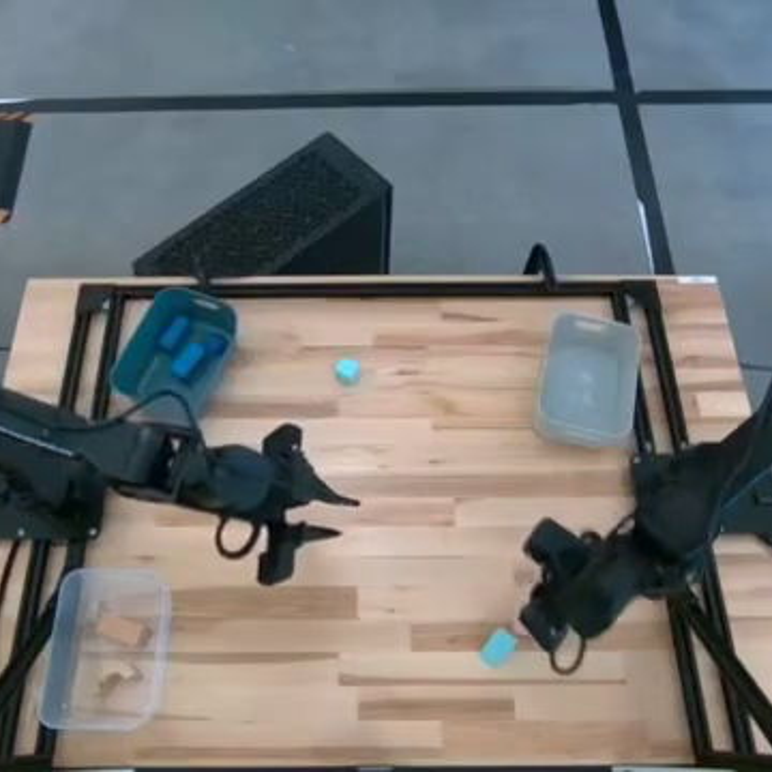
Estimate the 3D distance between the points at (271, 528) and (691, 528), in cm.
44.3
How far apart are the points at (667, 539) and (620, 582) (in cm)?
6.5
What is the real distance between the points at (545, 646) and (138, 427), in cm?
51.2
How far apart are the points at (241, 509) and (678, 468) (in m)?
0.572
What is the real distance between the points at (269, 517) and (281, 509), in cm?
2.1
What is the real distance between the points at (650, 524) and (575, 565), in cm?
12.2
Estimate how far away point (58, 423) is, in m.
0.678
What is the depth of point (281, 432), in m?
0.815
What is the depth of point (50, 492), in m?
0.891
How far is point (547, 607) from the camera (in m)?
0.786
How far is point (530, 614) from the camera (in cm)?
77.5
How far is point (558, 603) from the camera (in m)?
0.803
